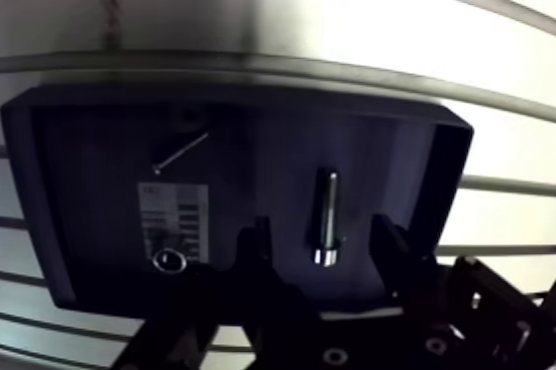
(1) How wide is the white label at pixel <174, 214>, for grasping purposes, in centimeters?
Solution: 3.6 centimeters.
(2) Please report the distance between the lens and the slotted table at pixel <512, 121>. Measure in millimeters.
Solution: 176 millimeters.
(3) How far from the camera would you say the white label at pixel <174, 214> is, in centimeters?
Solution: 19.6 centimeters.
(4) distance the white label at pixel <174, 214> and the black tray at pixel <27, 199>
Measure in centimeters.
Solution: 7.6 centimeters.
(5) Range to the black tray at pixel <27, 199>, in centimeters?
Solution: 16.2 centimeters.
